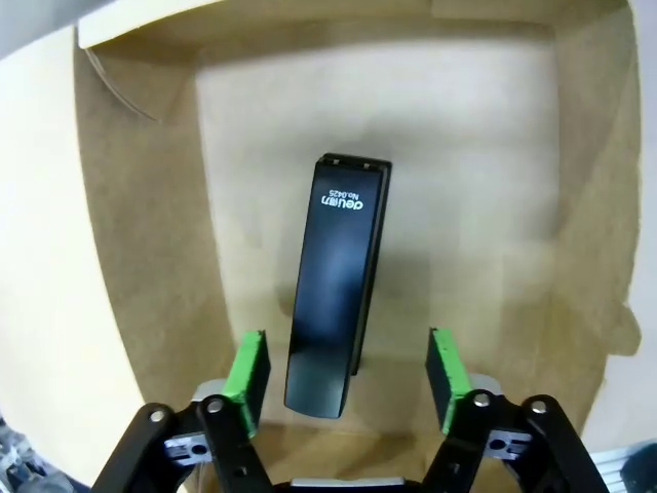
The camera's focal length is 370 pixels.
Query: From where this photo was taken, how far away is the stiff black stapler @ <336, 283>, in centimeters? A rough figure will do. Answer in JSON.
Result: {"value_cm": 15}
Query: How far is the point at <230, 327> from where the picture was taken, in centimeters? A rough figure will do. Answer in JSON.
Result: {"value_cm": 22}
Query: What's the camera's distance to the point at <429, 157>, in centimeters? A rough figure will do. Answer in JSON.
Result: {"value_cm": 16}
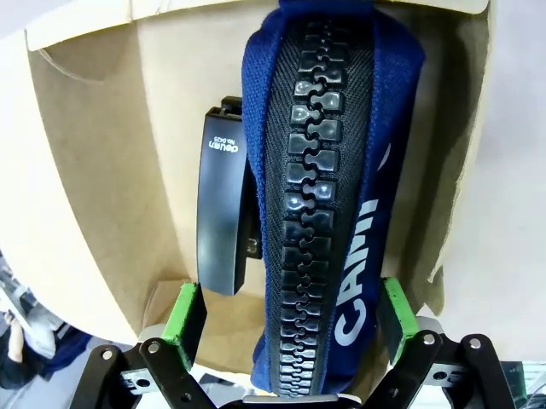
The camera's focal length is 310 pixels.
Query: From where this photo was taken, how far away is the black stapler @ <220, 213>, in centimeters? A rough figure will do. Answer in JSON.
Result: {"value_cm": 17}
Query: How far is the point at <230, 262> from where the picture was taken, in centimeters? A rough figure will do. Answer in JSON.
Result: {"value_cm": 18}
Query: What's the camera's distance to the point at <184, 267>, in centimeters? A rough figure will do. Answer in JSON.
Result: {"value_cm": 26}
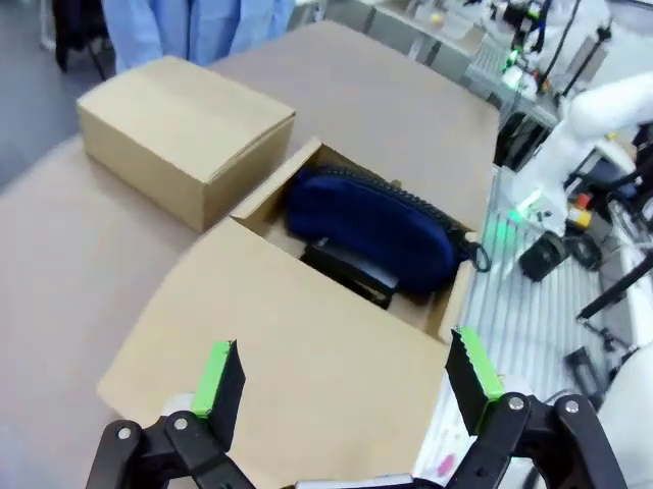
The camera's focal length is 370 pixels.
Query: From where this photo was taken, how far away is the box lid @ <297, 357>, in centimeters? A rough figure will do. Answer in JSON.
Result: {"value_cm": 28}
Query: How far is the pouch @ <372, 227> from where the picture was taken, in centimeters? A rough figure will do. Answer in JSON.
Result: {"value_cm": 41}
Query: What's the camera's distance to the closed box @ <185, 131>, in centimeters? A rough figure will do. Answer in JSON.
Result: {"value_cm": 39}
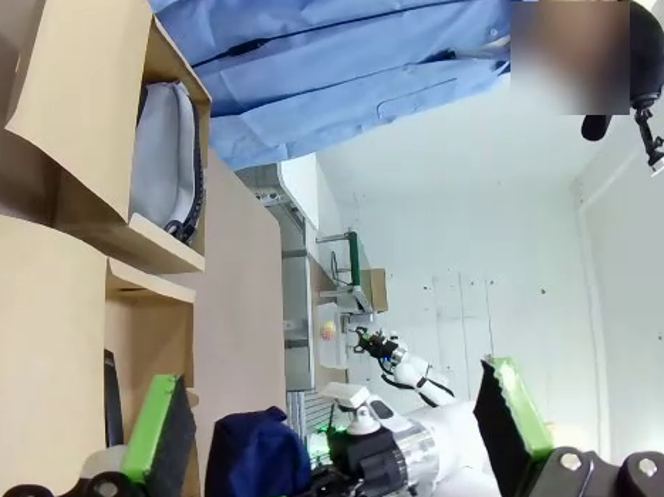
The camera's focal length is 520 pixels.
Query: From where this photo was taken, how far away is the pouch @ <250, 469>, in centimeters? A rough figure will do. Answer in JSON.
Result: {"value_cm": 49}
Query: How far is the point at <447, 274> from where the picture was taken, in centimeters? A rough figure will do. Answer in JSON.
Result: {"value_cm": 385}
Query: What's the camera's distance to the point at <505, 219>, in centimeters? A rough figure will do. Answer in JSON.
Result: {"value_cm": 391}
